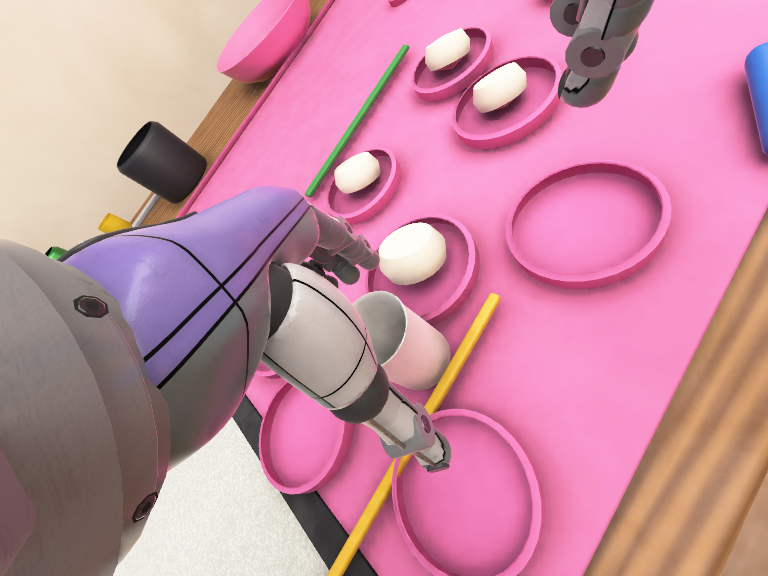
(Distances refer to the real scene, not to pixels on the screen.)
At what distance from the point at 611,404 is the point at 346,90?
64.6 cm

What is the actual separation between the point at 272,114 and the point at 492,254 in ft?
2.282

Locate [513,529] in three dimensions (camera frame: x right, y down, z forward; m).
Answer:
(0.087, 0.162, 0.226)

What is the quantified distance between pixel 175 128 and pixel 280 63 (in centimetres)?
57.8

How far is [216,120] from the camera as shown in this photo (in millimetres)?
1039

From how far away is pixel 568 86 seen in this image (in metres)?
0.103

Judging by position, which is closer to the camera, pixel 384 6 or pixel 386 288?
pixel 386 288

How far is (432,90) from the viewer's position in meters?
0.455

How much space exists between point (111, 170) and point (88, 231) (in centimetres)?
21.9

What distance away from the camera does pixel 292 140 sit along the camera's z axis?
67.0cm

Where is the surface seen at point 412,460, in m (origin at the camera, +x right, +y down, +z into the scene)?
(0.024, 0.143, 0.280)

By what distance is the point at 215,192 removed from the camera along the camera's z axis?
0.775 m

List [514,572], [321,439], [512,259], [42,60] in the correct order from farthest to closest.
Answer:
[42,60]
[321,439]
[512,259]
[514,572]

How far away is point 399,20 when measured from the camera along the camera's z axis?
0.637 meters

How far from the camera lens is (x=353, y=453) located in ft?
1.039

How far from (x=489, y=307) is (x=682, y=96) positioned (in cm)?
24.7

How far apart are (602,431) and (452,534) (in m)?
0.128

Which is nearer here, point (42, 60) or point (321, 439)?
point (321, 439)

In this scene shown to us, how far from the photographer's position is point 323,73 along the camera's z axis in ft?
2.382

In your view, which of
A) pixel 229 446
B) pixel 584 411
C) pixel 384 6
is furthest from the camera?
pixel 384 6

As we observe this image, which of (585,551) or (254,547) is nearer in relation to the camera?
(585,551)

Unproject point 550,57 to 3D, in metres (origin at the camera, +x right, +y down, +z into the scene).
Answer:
(0.193, -0.267, 0.391)

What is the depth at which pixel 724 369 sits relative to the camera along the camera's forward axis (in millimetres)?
212
